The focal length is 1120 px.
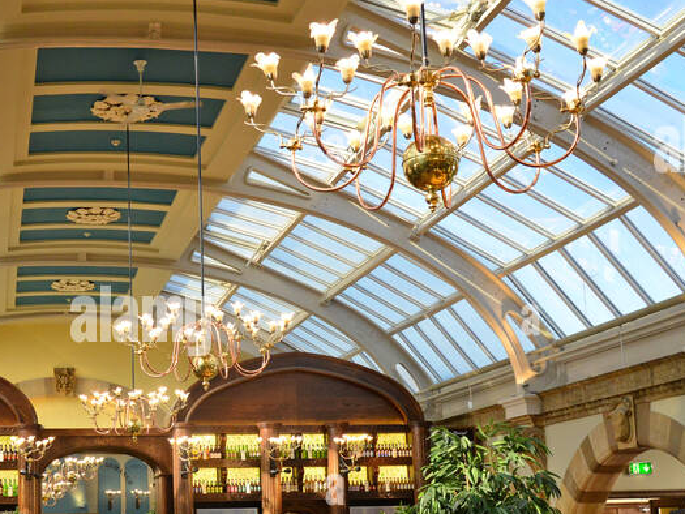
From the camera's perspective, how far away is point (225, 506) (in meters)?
17.6

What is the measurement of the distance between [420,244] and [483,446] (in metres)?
6.09

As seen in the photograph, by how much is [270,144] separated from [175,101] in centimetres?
174

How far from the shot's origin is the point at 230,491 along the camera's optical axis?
17.4 m

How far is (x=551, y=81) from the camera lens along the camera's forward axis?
10971 mm

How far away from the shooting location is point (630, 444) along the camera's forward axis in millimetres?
14353

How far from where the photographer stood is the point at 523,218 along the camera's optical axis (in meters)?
14.3

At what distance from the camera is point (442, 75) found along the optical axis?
5.45m

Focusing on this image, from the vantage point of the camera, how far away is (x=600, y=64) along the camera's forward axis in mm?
5725

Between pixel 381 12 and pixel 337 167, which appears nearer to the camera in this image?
pixel 381 12

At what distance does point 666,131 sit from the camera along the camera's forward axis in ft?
38.2

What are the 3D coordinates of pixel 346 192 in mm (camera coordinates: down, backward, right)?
(-803, -14602, 18)

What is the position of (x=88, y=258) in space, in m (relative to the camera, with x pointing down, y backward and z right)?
(0.01, -16.96, -3.90)

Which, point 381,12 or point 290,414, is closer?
point 381,12

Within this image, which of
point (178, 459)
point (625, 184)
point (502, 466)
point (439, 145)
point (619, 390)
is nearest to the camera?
point (439, 145)

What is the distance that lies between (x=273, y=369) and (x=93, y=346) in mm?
4149

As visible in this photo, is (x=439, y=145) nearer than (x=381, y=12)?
Yes

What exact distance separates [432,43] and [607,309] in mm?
5701

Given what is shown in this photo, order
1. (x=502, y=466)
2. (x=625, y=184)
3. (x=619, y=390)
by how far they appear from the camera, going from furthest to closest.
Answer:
(x=619, y=390)
(x=625, y=184)
(x=502, y=466)

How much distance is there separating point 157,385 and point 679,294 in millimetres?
10086

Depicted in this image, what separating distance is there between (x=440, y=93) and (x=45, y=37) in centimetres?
373

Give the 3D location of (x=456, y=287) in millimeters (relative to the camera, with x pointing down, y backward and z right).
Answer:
(451, -16038, 1526)

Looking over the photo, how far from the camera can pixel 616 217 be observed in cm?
1318
